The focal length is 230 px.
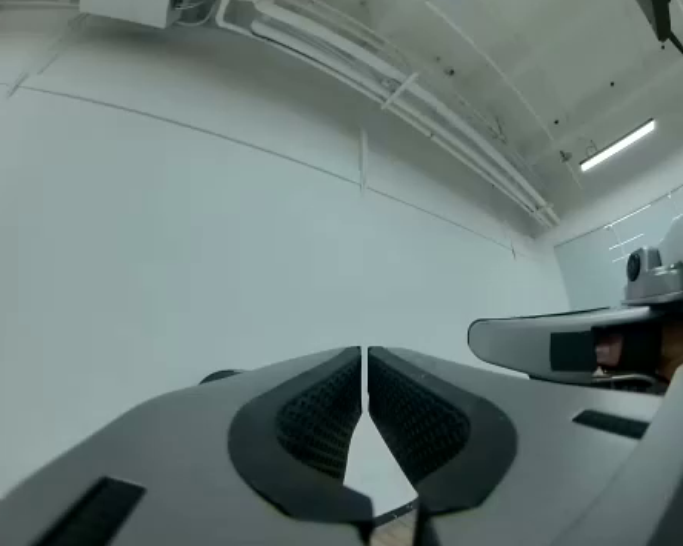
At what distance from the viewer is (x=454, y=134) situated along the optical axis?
1.55 m

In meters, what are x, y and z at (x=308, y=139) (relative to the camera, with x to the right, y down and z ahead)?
(-0.217, -0.817, 1.279)

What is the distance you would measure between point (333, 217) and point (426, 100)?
43.19 inches

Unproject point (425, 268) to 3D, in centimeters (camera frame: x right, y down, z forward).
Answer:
(56.7, -2.3, 151.6)

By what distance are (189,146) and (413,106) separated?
56.49 inches

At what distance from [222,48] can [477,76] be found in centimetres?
240.3

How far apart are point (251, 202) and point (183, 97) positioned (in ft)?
2.45

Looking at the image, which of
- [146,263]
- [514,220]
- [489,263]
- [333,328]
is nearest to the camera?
[146,263]

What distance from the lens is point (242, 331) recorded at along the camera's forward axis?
89.4cm

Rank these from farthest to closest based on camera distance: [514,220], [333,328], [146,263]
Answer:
[514,220]
[333,328]
[146,263]

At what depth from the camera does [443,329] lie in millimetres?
1463

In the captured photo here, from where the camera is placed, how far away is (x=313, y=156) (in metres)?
1.27

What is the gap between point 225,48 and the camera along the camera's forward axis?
3.570 ft

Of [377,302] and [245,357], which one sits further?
[377,302]

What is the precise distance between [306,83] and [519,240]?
10.215 ft

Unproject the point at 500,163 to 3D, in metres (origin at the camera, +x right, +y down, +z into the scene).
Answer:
(1.519, -1.006, 1.755)

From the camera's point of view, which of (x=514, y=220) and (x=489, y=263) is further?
(x=514, y=220)

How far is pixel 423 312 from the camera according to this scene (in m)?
1.41

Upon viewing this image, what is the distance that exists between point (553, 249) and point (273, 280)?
417.8cm

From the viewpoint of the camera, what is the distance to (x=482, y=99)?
1.87 metres

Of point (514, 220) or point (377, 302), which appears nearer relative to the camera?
point (377, 302)

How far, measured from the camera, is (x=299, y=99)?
131.9cm

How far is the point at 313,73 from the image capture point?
144.8 centimetres
